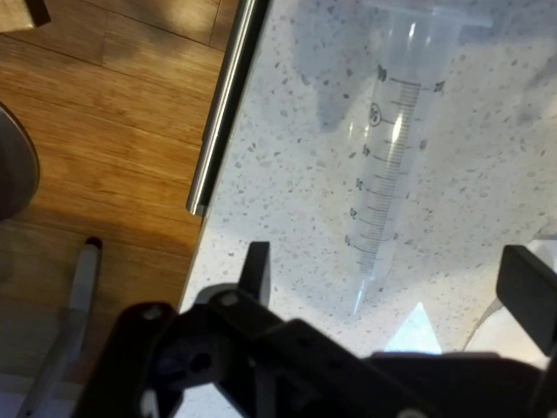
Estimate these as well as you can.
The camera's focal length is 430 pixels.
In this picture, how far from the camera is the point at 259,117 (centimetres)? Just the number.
20.4
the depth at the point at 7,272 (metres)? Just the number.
1.553
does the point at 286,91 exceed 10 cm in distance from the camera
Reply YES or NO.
YES
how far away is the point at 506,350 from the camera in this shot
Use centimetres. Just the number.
29.3
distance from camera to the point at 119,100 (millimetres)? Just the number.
1219
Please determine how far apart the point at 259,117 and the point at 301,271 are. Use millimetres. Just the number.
102
